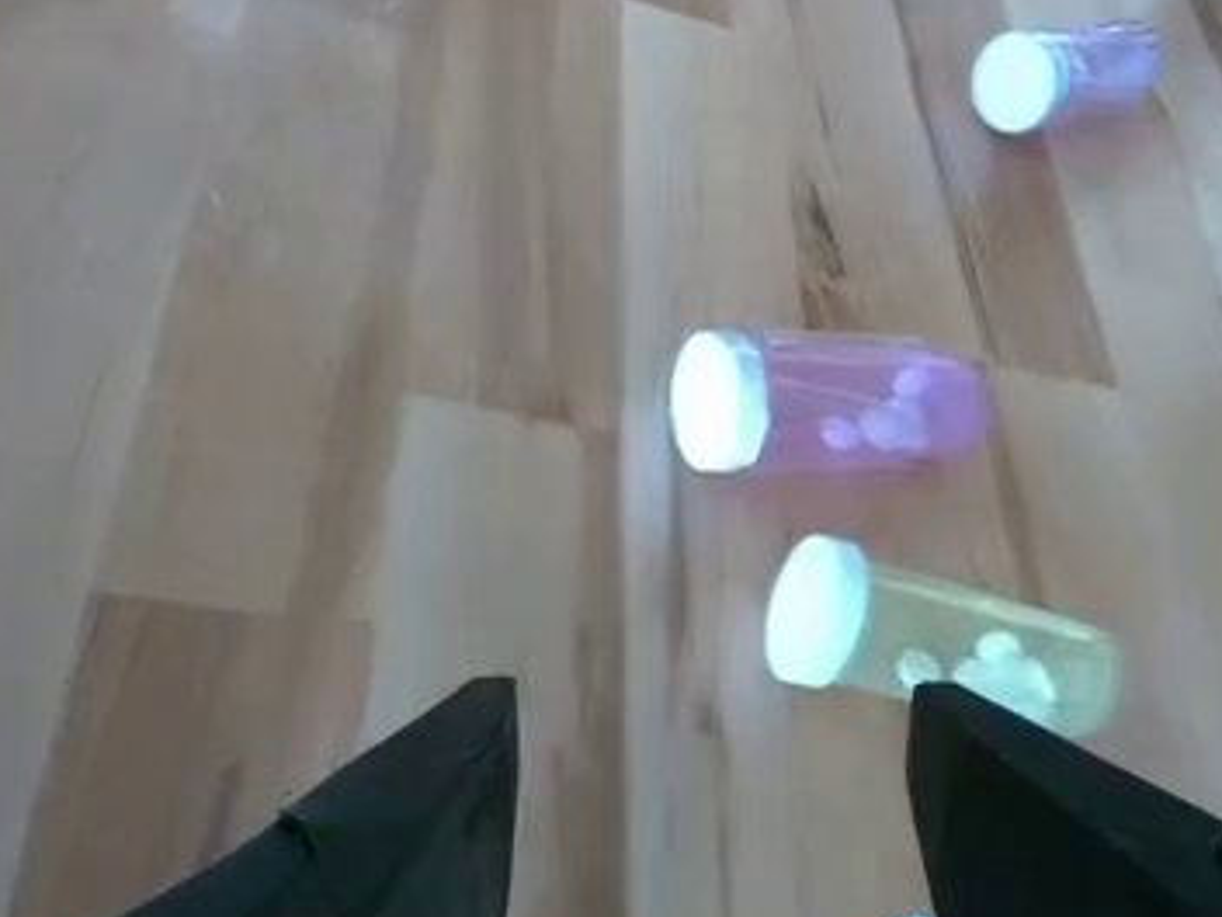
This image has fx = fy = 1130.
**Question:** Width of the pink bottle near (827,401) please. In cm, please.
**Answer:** Roughly 2.7 centimeters.

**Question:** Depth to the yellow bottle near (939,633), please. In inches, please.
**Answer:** It's 7.9 inches away.

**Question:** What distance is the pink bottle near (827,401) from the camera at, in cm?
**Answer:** 21.6 centimeters from the camera.

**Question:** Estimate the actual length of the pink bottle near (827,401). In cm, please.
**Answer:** 6.7 centimeters or so.

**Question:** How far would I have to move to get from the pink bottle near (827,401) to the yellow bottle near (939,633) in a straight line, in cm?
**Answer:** About 4.9 centimeters.

